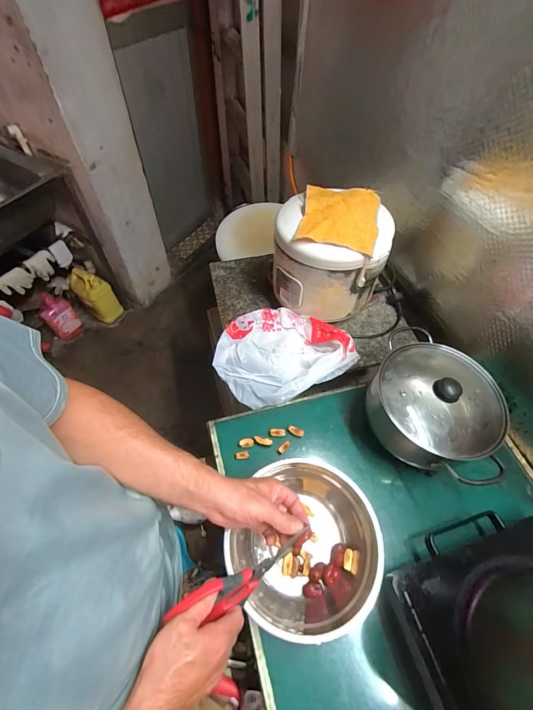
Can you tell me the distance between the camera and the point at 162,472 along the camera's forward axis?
40.1cm

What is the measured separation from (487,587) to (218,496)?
1.297ft

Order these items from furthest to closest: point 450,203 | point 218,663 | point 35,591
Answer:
point 450,203 → point 218,663 → point 35,591

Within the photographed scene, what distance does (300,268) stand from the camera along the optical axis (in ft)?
2.253

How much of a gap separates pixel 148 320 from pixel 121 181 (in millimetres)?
833

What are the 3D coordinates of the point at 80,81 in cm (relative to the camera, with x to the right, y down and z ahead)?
(-60.7, -89.3, 103.6)

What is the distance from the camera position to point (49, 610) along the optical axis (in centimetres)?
23.0

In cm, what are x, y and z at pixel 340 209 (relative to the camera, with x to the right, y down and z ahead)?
(15.3, -30.1, 65.8)

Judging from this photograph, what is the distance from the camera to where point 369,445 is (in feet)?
2.083

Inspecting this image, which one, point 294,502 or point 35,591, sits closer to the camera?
point 35,591

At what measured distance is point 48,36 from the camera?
89.9cm

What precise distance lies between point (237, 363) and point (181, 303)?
144.1 cm

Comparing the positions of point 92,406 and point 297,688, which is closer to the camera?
point 92,406

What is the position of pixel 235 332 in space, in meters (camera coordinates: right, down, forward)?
(-0.078, -0.055, 0.787)

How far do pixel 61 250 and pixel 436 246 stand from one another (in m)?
1.638

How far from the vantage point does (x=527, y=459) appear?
652mm

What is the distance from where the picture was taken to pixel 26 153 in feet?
4.287

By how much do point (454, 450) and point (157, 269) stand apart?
1.733 metres

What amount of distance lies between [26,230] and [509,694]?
2.028m

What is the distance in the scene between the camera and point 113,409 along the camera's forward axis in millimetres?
406

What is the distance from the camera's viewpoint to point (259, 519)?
40.4 centimetres

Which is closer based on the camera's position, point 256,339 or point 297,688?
point 297,688

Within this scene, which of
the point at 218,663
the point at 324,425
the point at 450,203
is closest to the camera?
the point at 218,663
